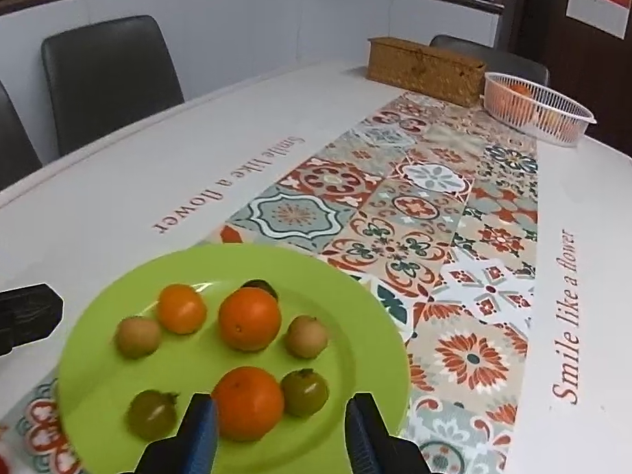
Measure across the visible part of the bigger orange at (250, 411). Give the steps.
Real size ≈ 4.0 cm
Endpoints: (241, 367), (256, 439)
Size in the image = sqrt((256 - 241)^2 + (439 - 367)^2) = 74 px
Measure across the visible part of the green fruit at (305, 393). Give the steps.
Real size ≈ 2.7 cm
Endpoints: (301, 369), (310, 415)
Size in the image = sqrt((310 - 301)^2 + (415 - 369)^2) = 47 px
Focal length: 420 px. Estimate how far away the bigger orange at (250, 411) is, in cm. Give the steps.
Depth = focal length * real size / size in the image = 420 * 4.0 / 74 = 22.7 cm
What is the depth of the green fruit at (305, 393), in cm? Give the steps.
Depth = focal length * real size / size in the image = 420 * 2.7 / 47 = 24.1 cm
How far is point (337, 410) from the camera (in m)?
0.243
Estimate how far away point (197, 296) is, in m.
0.278
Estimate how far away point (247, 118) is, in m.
0.620
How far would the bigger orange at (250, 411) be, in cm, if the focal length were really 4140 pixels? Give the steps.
Depth = focal length * real size / size in the image = 4140 * 4.0 / 74 = 223.8 cm
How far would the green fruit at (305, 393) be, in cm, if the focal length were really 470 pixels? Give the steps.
Depth = focal length * real size / size in the image = 470 * 2.7 / 47 = 27.0 cm
